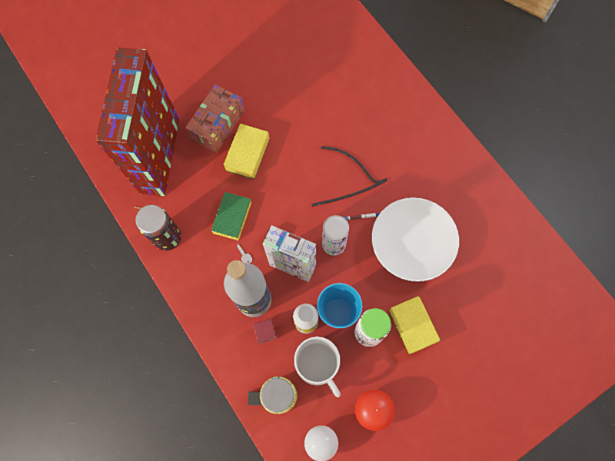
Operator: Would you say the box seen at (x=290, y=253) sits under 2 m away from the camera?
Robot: yes
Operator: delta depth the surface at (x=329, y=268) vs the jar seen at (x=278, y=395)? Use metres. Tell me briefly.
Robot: Looks like 0.181 m.
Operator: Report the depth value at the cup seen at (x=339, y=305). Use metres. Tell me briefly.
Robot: 1.246 m or so.
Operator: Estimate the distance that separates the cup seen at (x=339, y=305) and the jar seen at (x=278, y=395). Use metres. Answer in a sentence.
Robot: It comes to 0.249 m.
